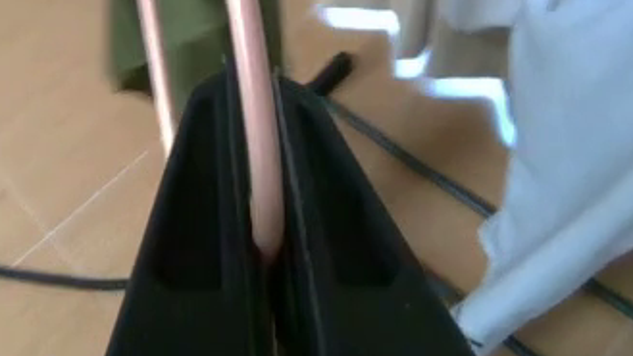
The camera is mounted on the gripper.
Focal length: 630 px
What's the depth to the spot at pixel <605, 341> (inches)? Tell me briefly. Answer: Its depth is about 40.6 inches.
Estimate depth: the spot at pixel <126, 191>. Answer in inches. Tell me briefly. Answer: Close to 46.4 inches.
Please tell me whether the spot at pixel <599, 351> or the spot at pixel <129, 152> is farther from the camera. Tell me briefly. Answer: Farther: the spot at pixel <129, 152>
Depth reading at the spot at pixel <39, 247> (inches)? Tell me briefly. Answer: The camera is 45.2 inches from the spot at pixel <39, 247>.
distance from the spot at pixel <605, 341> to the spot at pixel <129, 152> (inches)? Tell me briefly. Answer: Around 33.9 inches, point to point.
